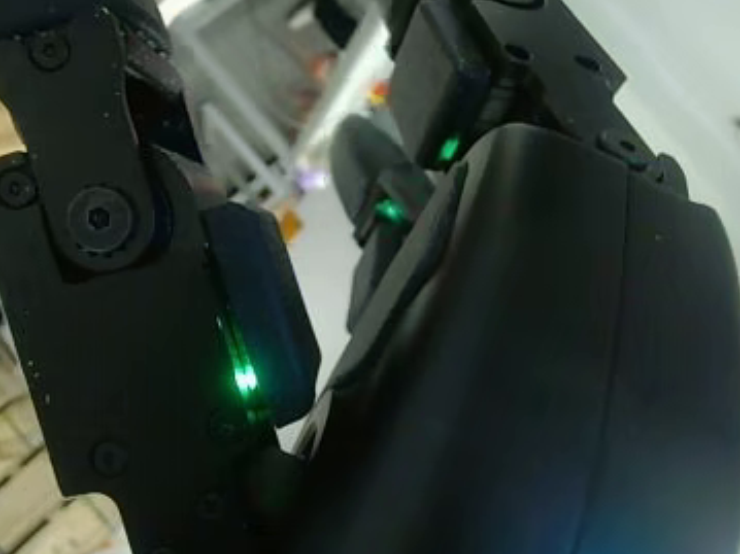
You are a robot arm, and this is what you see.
Please determine how far apart point (97, 301) and point (91, 316) are. Answer in mm. Digits only.
Answer:
2
What's farther from the viewpoint: point (182, 472) or point (66, 528)?
Answer:
point (66, 528)
Estimate the camera's range to point (91, 316). Answer in mm. Digits only.
Answer:
70
I need to know which is nearer the camera, point (97, 301) or point (25, 431).
Answer:
point (97, 301)
Tell me how far into the scene point (147, 363) sits, measured from the camera. Answer in mm. Digits only.
Answer:
70
